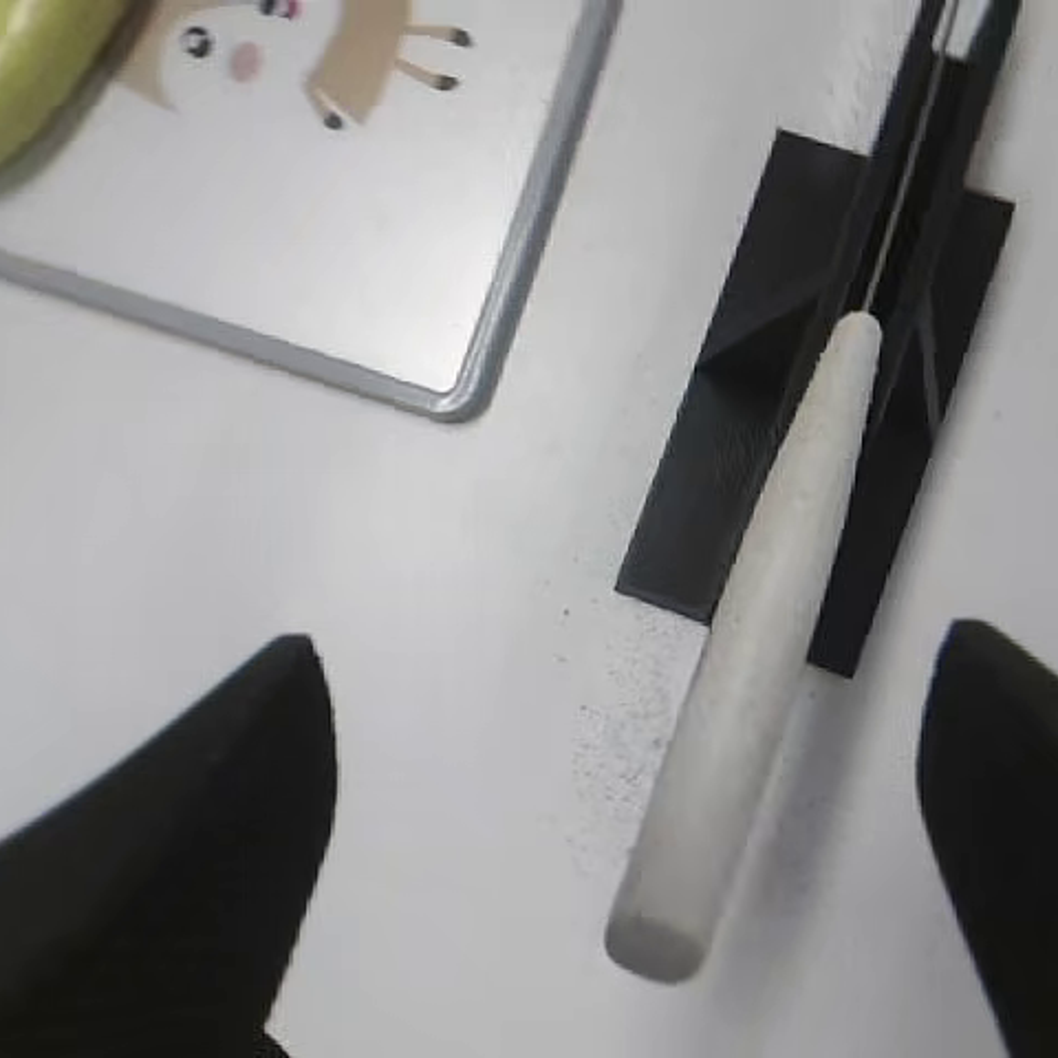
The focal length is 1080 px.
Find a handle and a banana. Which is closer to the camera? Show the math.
Handle: at (732, 726), depth ≈ 19.4 cm
Banana: at (12, 56), depth ≈ 33.7 cm
Depths: 19.4 < 33.7
Closer: handle
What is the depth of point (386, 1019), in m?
0.334
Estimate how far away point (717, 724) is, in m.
0.194
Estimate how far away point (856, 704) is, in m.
0.339
